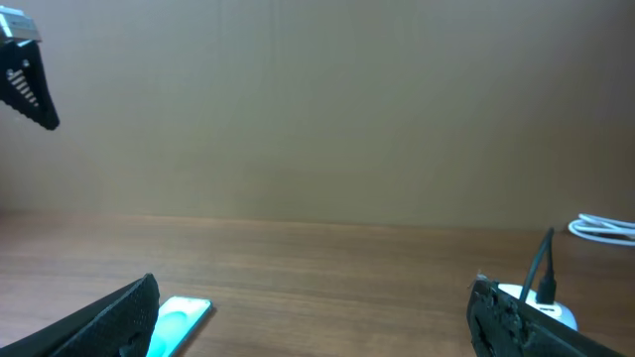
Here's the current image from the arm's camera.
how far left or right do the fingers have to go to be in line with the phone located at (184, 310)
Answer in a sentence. Taken left-right from the claw, the phone located at (184, 310) is located 17.0 cm to the left.
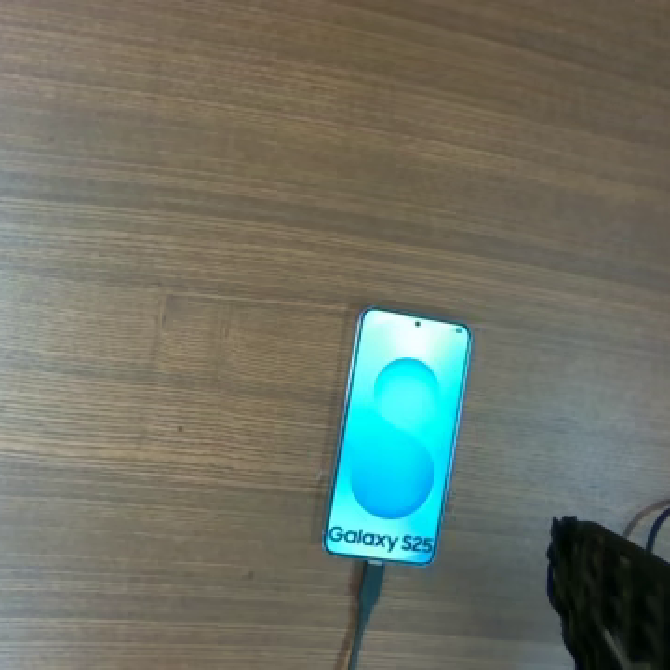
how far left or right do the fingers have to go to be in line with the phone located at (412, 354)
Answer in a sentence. Taken left-right from the claw, the phone located at (412, 354) is located 7.9 cm to the right.
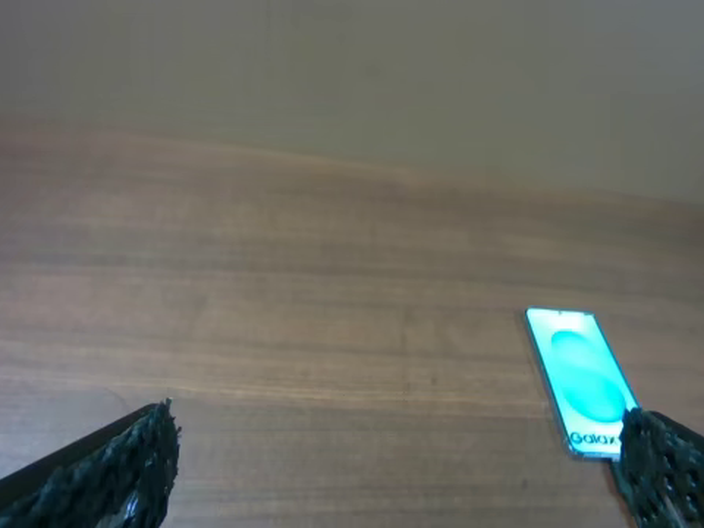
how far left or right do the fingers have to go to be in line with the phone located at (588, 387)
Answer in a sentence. Taken left-right from the claw, the phone located at (588, 387) is located 14.2 cm to the right.
